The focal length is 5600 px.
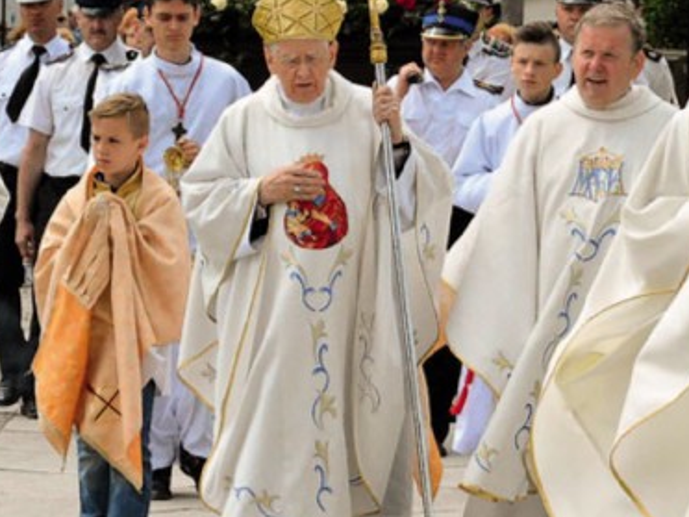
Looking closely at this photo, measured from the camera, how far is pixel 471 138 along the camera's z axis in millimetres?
23448

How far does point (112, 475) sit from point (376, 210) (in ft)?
4.10

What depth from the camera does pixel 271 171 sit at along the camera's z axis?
1824cm

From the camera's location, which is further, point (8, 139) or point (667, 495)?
point (8, 139)

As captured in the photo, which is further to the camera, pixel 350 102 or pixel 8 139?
pixel 8 139

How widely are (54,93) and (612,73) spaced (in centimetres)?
815

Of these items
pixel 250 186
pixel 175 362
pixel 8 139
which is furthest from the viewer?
pixel 8 139

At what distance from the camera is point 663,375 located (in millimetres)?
13285

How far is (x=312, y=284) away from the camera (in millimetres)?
18297

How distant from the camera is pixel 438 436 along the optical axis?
25816 millimetres

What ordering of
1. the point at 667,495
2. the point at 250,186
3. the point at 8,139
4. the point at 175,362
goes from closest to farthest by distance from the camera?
the point at 667,495 → the point at 250,186 → the point at 175,362 → the point at 8,139

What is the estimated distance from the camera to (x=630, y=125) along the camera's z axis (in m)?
18.9

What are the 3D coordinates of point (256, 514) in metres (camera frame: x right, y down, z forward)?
(-0.28, 0.83, 18.10)

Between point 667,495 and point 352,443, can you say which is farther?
point 352,443

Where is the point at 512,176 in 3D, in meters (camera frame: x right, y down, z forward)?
(0.57, -0.28, 19.07)

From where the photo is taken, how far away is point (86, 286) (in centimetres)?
1848

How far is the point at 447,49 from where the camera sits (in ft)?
88.2

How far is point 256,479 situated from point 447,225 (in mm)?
1684

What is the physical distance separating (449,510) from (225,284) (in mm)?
3758

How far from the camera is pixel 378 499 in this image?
61.2 feet

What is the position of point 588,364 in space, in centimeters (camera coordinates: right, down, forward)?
(63, 27, 1448)

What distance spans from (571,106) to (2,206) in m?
2.42

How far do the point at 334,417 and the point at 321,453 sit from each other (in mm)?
161
